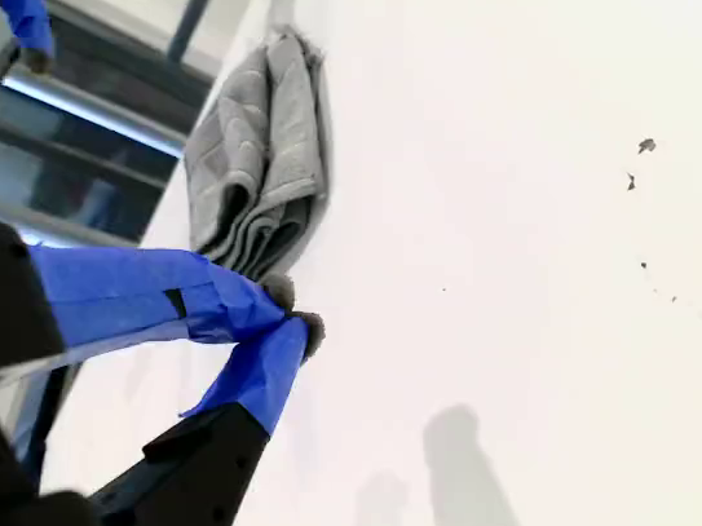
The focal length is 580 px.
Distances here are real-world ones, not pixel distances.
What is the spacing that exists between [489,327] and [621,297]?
4.1 cm

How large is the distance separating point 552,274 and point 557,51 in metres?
0.079

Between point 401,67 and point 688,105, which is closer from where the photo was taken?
point 688,105

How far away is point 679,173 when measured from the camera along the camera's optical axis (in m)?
0.139

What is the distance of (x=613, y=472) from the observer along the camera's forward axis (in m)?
0.127

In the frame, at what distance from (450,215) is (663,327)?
3.59 inches

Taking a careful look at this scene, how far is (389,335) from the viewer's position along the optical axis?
21.3 centimetres

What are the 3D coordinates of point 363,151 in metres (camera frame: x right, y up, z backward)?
(0.006, 0.054, -0.286)

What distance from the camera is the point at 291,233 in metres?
0.318

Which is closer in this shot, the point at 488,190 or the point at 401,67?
the point at 488,190

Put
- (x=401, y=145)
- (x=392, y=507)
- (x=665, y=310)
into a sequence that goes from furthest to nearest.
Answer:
(x=401, y=145)
(x=392, y=507)
(x=665, y=310)

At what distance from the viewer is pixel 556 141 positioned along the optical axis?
0.176 metres

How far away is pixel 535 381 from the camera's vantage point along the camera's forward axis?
0.152 m

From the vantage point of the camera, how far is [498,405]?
15.9 centimetres

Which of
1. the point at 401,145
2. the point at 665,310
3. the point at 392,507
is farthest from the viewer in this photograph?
the point at 401,145

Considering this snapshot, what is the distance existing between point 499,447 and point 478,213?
77 millimetres

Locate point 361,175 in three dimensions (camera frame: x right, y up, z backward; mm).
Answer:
(5, 42, -280)

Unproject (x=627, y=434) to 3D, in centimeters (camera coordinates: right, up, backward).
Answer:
(6.0, -3.7, -12.8)

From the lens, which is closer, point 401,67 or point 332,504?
point 332,504

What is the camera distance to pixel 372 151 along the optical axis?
0.278 metres

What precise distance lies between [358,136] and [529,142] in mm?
127

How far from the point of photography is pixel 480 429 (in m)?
0.161

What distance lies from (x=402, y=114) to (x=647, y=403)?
0.574 ft
